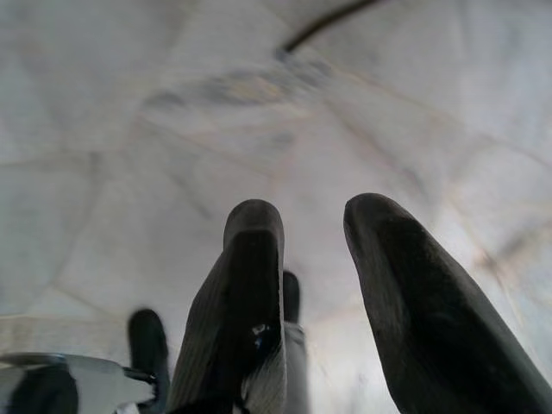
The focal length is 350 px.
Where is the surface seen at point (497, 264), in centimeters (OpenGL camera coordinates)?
(41.0, -11.1, -63.3)

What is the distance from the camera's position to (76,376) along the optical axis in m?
0.349

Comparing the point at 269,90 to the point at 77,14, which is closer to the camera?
the point at 269,90

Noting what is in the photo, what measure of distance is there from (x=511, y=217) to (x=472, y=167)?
115 mm

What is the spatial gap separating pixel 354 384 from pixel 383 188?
1.185 feet

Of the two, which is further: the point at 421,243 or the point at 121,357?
the point at 121,357

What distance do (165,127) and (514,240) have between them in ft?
2.365

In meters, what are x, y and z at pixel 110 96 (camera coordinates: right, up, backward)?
(-0.387, 0.255, -0.813)

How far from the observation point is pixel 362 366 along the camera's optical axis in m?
0.624

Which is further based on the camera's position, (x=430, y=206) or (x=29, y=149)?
(x=29, y=149)

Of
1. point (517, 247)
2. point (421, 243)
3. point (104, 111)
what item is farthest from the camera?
point (104, 111)

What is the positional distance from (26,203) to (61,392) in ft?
1.937

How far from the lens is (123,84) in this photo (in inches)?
32.02

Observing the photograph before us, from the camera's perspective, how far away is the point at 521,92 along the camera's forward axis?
0.717 m

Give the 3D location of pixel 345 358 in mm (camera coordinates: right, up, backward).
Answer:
(128, -281, -627)

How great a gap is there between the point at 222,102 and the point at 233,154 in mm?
117

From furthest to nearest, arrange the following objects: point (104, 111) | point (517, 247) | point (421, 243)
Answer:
point (104, 111) > point (517, 247) > point (421, 243)

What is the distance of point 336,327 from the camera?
2.079ft

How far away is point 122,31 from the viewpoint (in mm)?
839

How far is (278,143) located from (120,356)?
0.506 metres

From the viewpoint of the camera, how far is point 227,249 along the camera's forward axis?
7.4 centimetres

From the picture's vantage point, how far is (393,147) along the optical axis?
0.663 meters

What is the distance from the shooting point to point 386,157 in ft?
2.167
